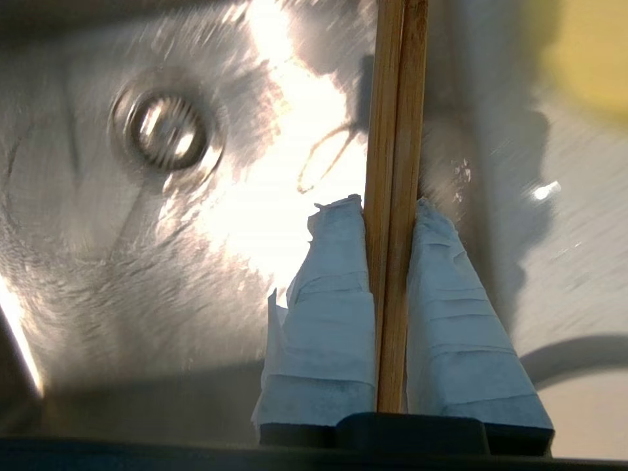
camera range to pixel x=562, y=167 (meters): 0.226
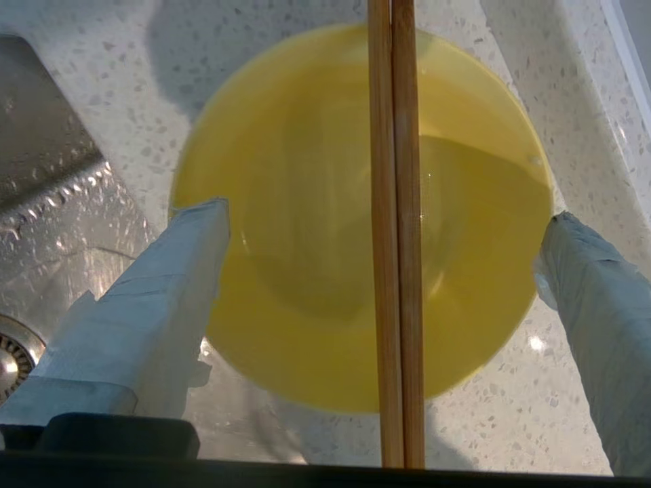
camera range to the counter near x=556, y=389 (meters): 0.211
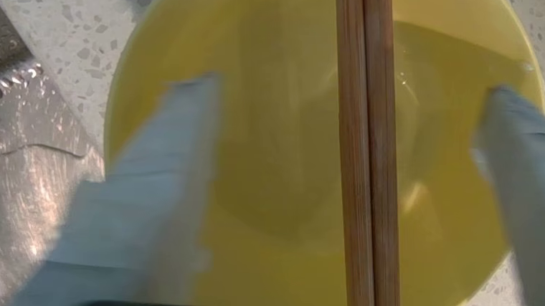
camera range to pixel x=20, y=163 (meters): 0.390
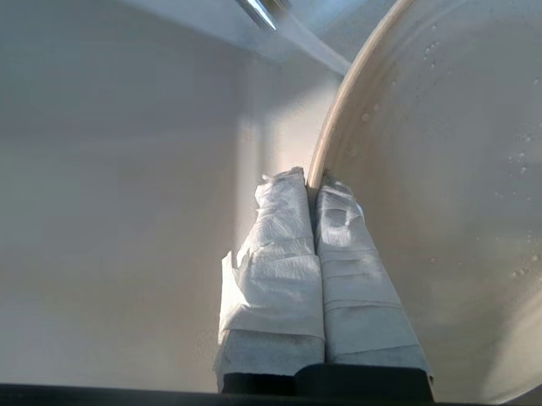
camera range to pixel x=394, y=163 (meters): 0.135
